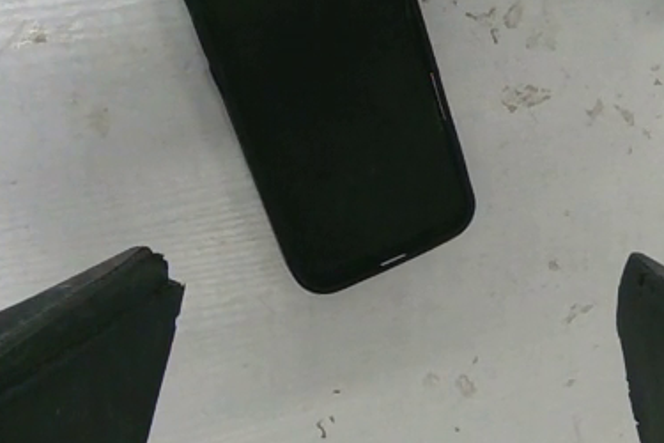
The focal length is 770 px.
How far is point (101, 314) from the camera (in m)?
0.116
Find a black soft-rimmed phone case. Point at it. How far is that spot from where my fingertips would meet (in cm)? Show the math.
Where the fingertips would meet: at (389, 267), depth ≈ 14.9 cm
Black soft-rimmed phone case: at (307, 20), depth ≈ 26.8 cm
Ahead = object depth − fingertip depth = 26.8 − 14.9 = 11.9 cm
Right of the fingertips ≈ -3.3 cm
Down from the fingertips ≈ -7.3 cm
Straight-line distance = √(ahead² + right² + down²) = √(11.9² + (-3.3)² + (-7.3)²) = 14.3 cm
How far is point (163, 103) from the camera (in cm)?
25.9
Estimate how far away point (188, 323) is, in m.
0.275
